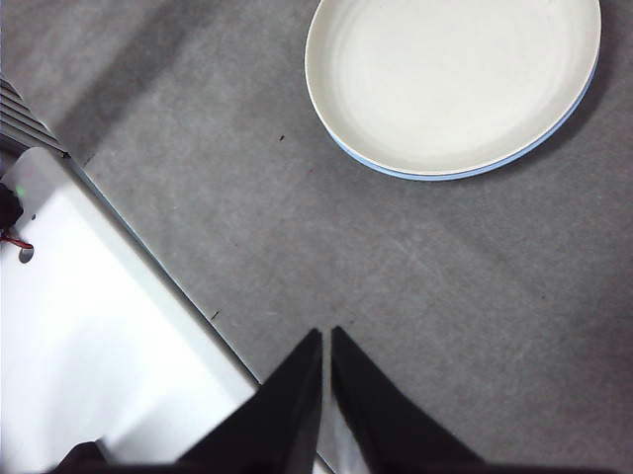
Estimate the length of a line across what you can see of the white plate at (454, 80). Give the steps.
Physical span ≈ 18.9 cm
Opposite edges: (308, 90), (586, 90)
Span in pixels = 586 - 308 = 278 px
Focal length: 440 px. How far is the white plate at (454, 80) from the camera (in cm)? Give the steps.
Distance = focal length × physical span / span in pixels = 440 × 18.9 / 278 = 29.9 cm
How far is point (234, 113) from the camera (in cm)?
40.2
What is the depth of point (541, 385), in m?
0.272
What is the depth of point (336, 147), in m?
0.362
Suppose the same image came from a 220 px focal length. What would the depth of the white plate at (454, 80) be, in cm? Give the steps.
Distance = focal length × physical span / span in pixels = 220 × 18.9 / 278 = 15.0 cm
